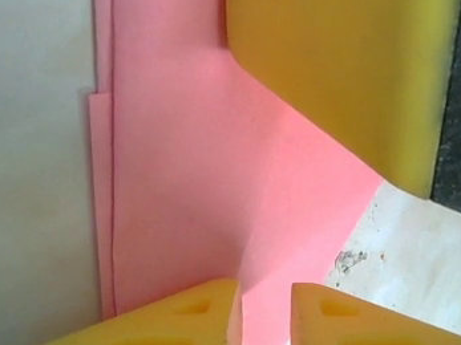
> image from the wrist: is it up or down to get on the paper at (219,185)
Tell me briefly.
Move up in the image.
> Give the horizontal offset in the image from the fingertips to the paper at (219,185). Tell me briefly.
About 0.3 inches to the left, I think.
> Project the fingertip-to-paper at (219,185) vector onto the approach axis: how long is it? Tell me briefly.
The paper at (219,185) is 0.3 inches ahead.
